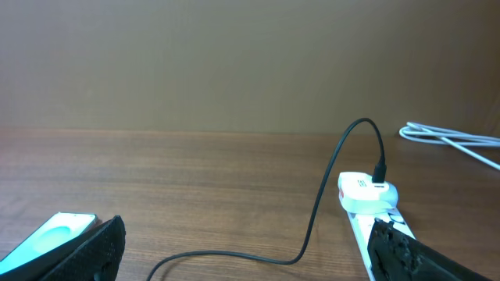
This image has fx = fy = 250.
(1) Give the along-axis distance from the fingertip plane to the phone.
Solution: I'd say 19.1 centimeters.
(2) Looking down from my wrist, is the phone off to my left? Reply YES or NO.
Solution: YES
